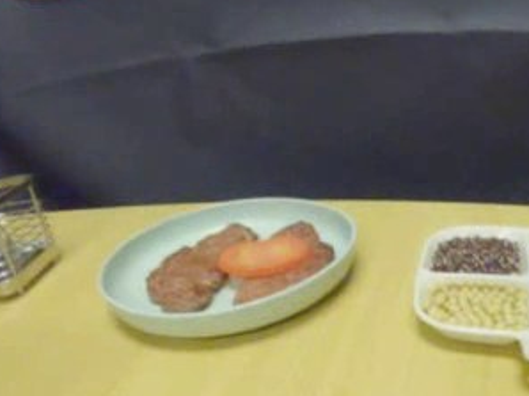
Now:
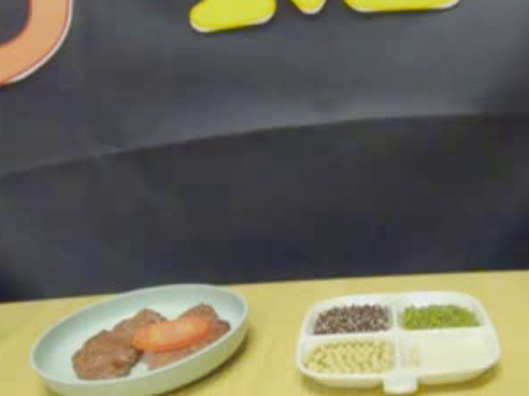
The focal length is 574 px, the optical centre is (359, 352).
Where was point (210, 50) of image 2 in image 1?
out of view
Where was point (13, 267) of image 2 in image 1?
[90, 169]
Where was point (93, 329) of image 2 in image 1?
[173, 245]
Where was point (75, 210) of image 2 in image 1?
[163, 115]
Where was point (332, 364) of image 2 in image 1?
[457, 312]
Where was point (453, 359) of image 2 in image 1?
out of view
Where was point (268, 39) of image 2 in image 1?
out of view
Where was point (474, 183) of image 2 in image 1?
out of view
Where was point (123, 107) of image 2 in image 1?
[220, 5]
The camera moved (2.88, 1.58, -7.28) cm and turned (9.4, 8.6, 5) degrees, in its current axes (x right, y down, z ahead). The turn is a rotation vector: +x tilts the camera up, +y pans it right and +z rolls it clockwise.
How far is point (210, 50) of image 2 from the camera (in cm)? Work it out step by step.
In image 1: out of view, so can't triangulate
Depth ≈ 63.1 cm
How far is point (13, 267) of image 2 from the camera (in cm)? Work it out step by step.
In image 1: (90, 169)
Lens distortion: too large to triangulate
Depth ≈ 74.2 cm
